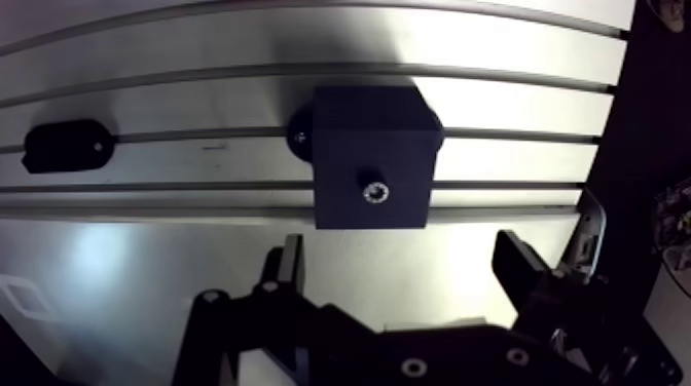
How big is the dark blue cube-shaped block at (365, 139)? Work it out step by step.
True size ≈ 9.9 cm
Edges: (365, 85), (365, 229)
Size in the image = 229 − 85 = 144 px
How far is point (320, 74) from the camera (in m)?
0.27
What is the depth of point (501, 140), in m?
0.30
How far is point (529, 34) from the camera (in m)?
0.24
